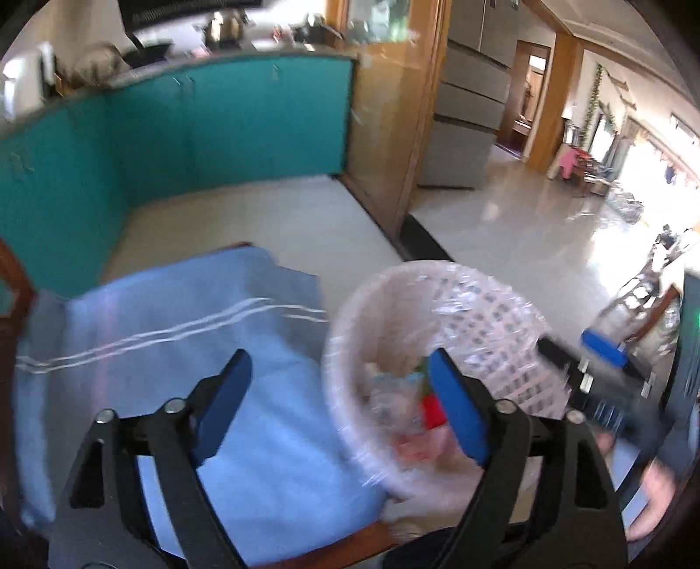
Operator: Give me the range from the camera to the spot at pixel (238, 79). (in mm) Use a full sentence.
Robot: The spot at pixel (238, 79) appears at a camera distance of 940 mm.
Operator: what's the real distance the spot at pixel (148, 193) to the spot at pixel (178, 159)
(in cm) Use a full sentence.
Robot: The spot at pixel (148, 193) and the spot at pixel (178, 159) are 26.6 cm apart.
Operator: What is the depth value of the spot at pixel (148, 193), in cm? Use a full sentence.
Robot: Relative to the camera, the spot at pixel (148, 193) sits at a depth of 114.7 cm.
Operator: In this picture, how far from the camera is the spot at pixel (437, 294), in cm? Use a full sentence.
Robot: The spot at pixel (437, 294) is at a depth of 31.9 cm.
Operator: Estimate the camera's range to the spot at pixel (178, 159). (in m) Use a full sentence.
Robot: The spot at pixel (178, 159) lies at roughly 1.100 m from the camera.
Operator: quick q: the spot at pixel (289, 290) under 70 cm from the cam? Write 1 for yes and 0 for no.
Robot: 1
